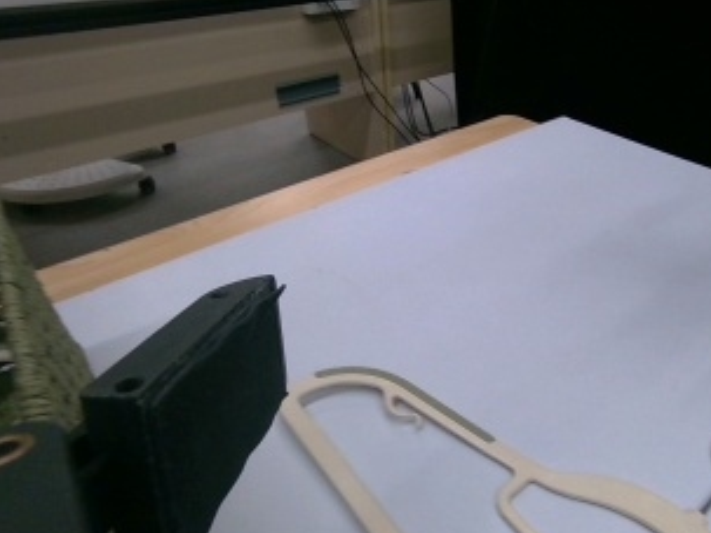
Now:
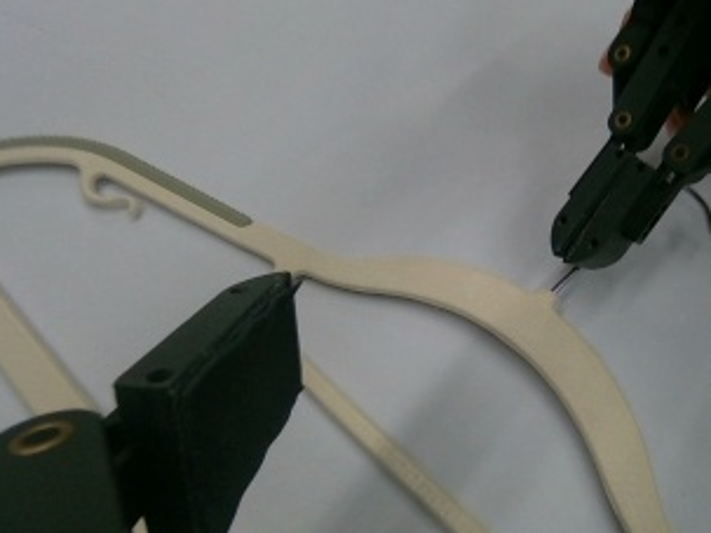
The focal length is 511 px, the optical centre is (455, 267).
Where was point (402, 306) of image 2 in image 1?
[600, 512]
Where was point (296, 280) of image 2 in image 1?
[525, 483]
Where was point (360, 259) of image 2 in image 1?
[568, 474]
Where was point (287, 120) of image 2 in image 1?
[505, 364]
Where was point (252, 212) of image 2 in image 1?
[494, 433]
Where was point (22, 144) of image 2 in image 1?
[347, 371]
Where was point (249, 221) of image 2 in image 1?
[493, 439]
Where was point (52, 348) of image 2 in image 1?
[387, 516]
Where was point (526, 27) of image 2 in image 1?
[661, 296]
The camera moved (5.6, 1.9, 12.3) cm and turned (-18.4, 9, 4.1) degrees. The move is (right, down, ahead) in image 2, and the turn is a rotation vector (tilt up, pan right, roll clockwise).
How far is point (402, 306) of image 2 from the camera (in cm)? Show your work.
Same point in image 1: (600, 512)
Lens distortion: small
Corrected for the turn = (600, 512) rotated by (18.4, -9, -4.1) degrees = (517, 320)
Parallax in x = 517 − 402 = 115 px
Pixels from centre = 517 − 455 = 62 px
Depth = (focal length × move right − pixels from centre × move ahead) / parallax = (511 × 5.6 − 62 × 12.3) / 115 = (2861.6 − 762.6) / 115 = 2099 / 115 = 18.3 cm
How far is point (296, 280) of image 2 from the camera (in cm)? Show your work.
Same point in image 1: (525, 483)
Lens distortion: small
Corrected for the turn = (525, 483) rotated by (18.4, -9, -4.1) degrees = (450, 304)
Parallax in x = 450 − 296 = 154 px
Pixels from centre = 450 − 455 = -5 px
Depth = (focal length × move right − pixels from centre × move ahead) / parallax = (511 × 5.6 − (-5) × 12.3) / 154 = (2861.6 − (-61.5)) / 154 = 2923.1 / 154 = 19.0 cm
